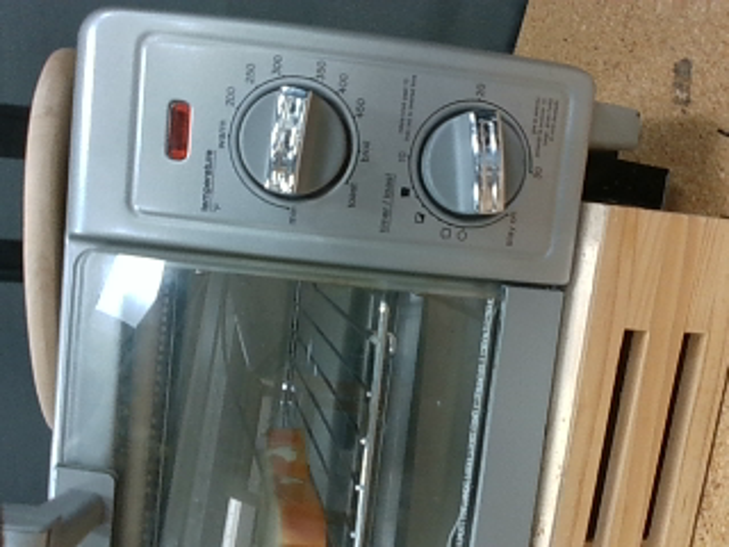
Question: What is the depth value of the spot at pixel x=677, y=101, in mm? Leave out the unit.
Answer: 315

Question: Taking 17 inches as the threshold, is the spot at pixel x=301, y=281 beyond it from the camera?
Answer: no

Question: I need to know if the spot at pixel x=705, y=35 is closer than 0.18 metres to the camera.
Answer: no

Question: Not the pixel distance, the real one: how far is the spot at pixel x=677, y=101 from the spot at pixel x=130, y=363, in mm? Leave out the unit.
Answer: 257

